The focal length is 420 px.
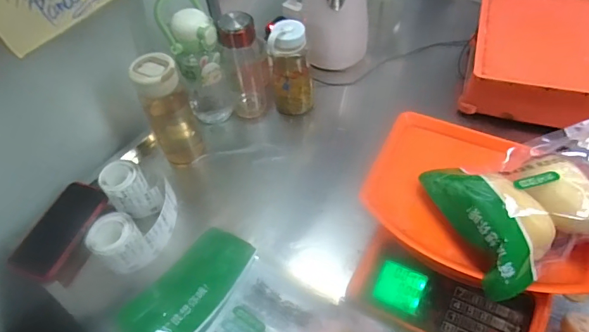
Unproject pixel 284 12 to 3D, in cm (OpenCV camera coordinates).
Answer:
(-2.3, -33.5, 91.3)

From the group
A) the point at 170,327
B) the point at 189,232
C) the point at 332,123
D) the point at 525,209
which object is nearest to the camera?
the point at 525,209

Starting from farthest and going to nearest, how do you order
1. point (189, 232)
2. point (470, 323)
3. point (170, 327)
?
point (189, 232) > point (170, 327) > point (470, 323)

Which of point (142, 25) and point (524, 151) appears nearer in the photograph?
point (524, 151)

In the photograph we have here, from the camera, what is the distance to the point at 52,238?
70.4 centimetres

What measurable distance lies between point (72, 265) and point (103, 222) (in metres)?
0.09

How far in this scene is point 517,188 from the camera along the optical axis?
0.47 m

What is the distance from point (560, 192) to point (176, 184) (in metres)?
0.60

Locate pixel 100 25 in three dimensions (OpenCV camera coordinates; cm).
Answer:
(-31.2, -22.6, 67.3)

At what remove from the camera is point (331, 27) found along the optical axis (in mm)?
811

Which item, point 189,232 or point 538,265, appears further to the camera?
point 189,232

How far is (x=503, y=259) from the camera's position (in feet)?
1.46

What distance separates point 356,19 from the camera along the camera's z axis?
2.706ft

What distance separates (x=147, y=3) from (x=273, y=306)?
1.753 feet

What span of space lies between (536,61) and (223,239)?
24.81 inches

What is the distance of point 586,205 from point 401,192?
200 mm

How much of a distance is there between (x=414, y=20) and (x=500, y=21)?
31.64 inches

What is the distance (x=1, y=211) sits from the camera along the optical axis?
71.5cm

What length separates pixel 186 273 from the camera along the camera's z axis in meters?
0.62

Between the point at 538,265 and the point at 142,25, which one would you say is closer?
the point at 538,265

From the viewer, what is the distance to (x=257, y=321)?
58.2 centimetres

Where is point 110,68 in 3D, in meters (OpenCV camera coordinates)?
(-0.316, -0.168, 0.719)

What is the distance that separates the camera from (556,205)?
0.46 m
